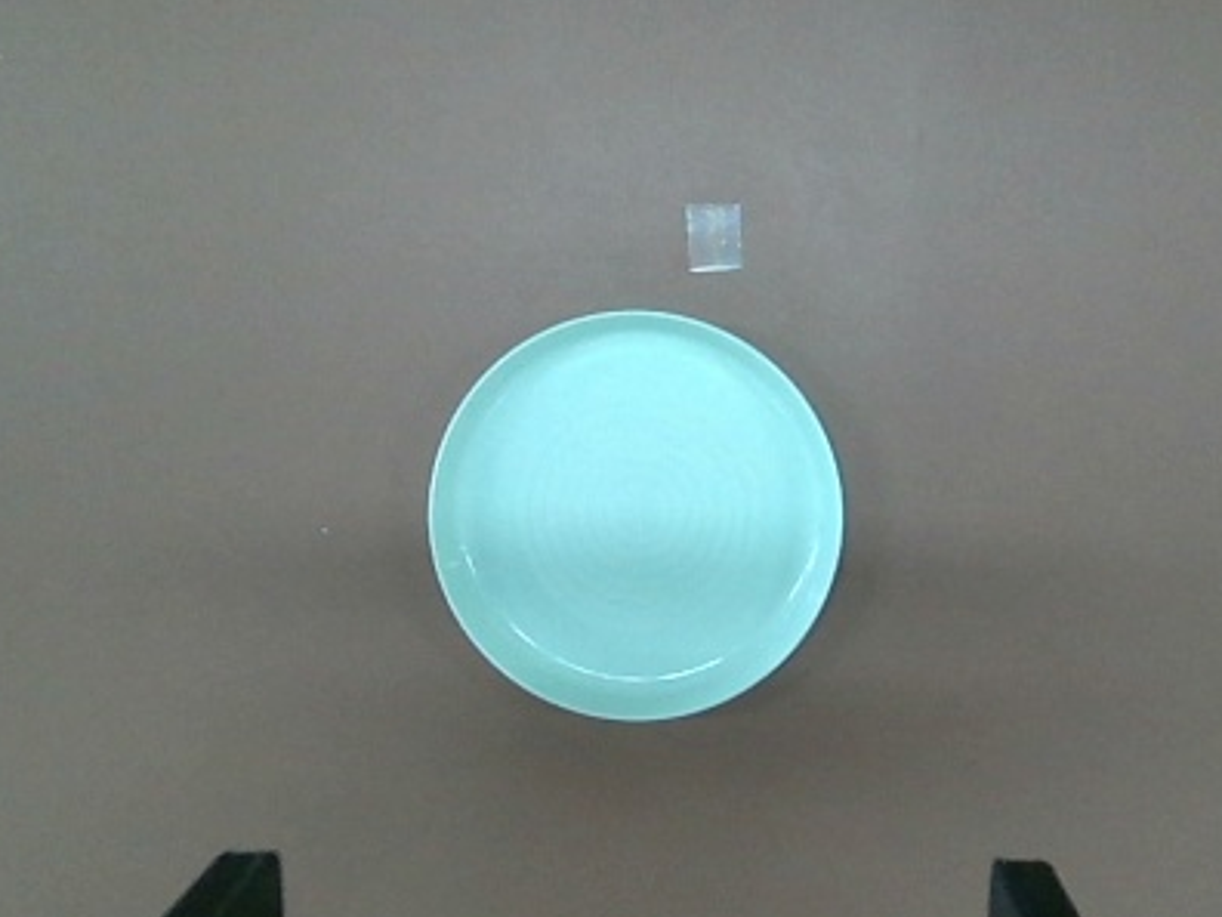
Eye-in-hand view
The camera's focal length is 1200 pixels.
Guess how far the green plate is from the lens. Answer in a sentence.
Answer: The depth is 21.7 in.
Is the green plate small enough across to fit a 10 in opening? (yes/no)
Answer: yes
